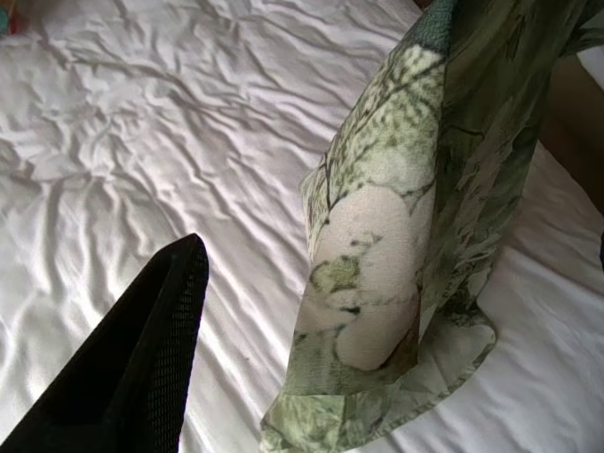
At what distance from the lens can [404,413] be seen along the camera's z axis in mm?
652

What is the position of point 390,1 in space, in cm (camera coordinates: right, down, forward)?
(15.9, -39.5, 102.8)

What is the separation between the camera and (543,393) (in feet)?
2.252

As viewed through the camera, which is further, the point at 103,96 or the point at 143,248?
the point at 103,96

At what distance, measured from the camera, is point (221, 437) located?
63.2cm

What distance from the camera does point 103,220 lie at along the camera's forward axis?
2.487ft

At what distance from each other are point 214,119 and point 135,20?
227 mm

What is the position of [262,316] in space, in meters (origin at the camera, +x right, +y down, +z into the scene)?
(-0.047, 0.112, 0.711)

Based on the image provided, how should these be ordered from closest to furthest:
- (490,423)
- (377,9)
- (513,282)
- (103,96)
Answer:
1. (490,423)
2. (513,282)
3. (103,96)
4. (377,9)

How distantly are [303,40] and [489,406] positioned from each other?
632 millimetres

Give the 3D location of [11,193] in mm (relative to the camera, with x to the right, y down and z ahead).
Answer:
(-365, -40, 764)

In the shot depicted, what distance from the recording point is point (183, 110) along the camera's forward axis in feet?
2.819

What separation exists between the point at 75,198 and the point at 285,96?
33.5cm

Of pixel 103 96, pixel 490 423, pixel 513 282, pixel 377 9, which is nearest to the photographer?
pixel 490 423

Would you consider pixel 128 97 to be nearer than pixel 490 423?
No

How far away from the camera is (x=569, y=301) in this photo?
29.37 inches

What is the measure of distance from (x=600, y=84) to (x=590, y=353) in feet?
2.967

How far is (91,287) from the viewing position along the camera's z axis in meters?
0.710

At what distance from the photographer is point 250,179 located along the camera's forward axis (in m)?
0.813

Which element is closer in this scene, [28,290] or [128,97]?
[28,290]

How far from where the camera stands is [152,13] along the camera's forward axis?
3.116 ft

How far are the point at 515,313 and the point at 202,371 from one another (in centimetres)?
41.1

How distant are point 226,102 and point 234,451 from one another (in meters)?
0.500
